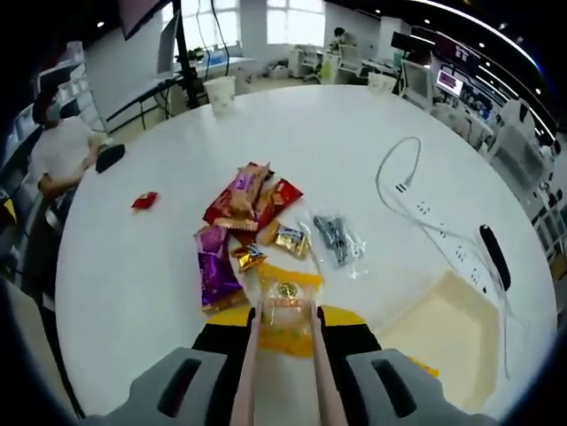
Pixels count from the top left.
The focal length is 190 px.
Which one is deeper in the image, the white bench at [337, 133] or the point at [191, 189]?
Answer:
white bench at [337, 133]
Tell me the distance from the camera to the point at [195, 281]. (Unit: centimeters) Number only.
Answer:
15.2
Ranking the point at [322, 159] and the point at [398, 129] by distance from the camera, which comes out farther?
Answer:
point at [398, 129]
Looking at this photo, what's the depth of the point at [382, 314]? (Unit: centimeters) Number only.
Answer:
13.3
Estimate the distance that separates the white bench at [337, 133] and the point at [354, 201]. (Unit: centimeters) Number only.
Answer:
16.3
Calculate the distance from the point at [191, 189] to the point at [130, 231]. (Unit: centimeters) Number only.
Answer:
10.3
